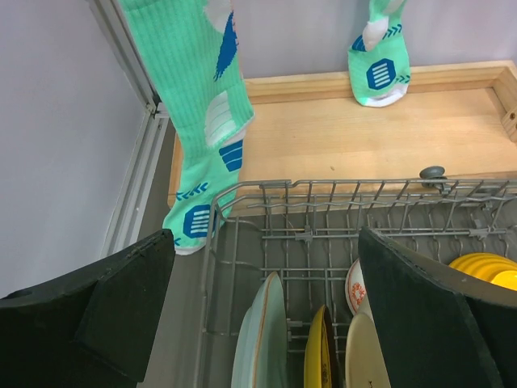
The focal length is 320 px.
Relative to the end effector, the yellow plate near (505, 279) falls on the right.
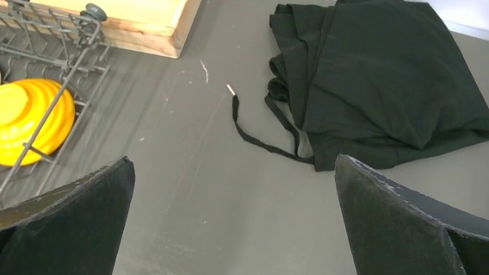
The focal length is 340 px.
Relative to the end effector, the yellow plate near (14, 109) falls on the left.
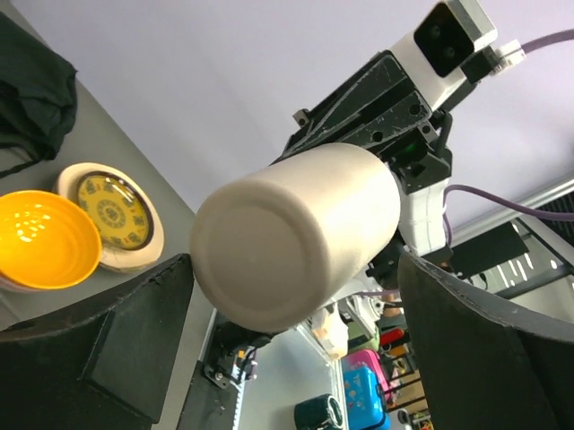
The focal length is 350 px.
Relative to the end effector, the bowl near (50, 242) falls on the left.
